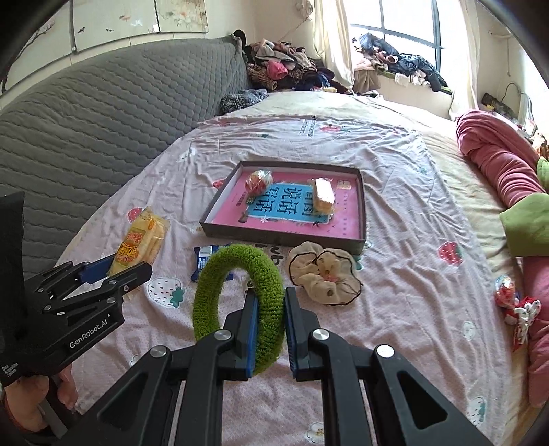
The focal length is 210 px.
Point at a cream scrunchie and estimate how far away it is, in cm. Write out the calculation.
Location: (324, 271)
Edge pixels: (317, 302), (330, 248)
Size in the image = √((330 - 317)² + (302 - 248)²) = 56 px
True size ≈ 7.6 cm
Distance = focal length · true size / size in the image = 210 · 7.6 / 56 = 28.5 cm
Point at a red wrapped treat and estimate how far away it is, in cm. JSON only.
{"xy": [258, 181], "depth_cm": 42.7}
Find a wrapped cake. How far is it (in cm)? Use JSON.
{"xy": [323, 195], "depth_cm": 40.1}
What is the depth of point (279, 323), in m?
0.10
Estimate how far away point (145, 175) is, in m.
0.59
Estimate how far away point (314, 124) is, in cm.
74.3
